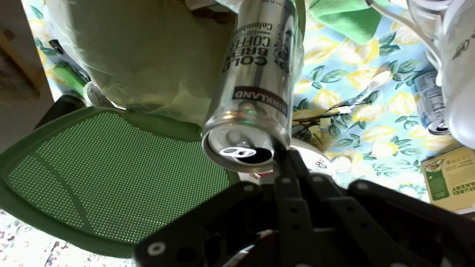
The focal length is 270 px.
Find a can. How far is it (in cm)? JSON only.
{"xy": [256, 74], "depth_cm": 17.0}
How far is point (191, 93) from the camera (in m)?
0.365
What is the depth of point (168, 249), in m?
0.085
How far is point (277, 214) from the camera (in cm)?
9.6
